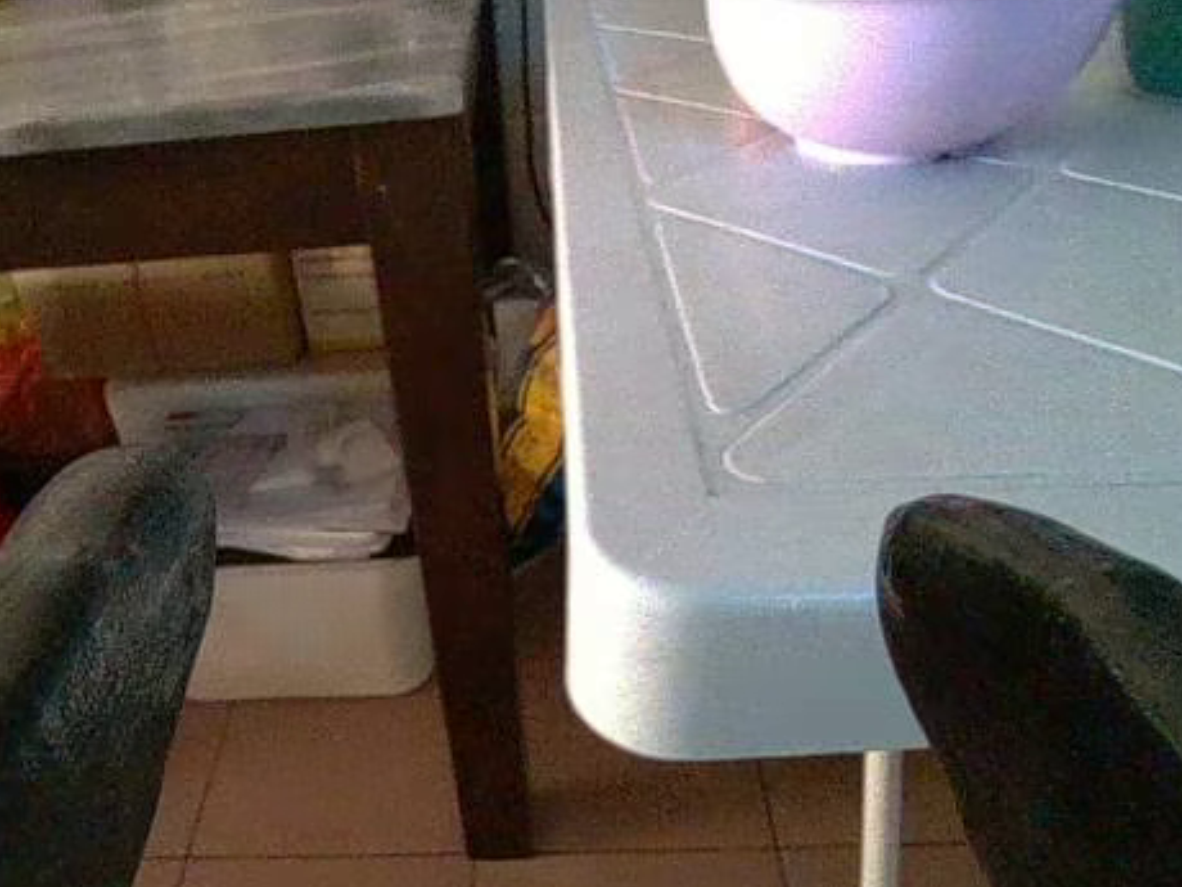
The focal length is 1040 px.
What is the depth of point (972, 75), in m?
0.324
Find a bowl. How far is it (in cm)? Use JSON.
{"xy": [887, 47], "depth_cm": 31.8}
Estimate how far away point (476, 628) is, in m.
0.795
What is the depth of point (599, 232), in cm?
33.5
